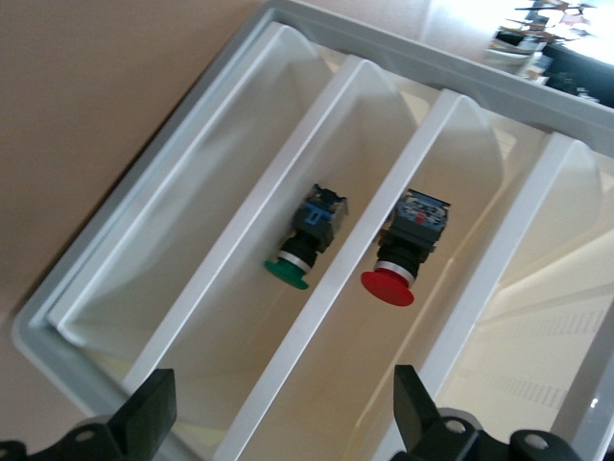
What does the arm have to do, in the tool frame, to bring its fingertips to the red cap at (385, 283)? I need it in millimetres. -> 61 mm right, 22 mm up and 88 mm forward
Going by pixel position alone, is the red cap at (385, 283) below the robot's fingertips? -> No
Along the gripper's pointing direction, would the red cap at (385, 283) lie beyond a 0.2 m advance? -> No
